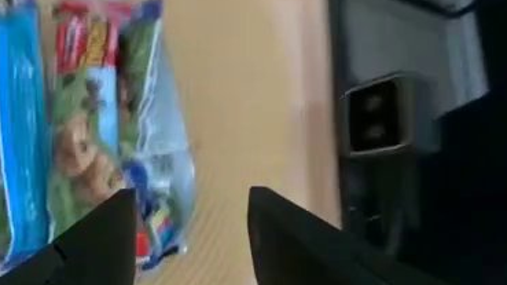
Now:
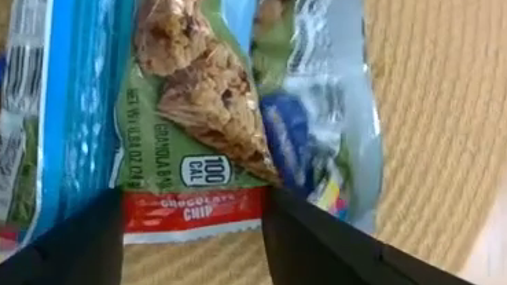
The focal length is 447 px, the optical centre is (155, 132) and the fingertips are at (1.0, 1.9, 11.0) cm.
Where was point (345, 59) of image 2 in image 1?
[173, 141]
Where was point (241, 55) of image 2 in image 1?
[113, 156]
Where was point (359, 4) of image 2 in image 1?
[178, 107]
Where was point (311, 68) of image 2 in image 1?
[151, 146]
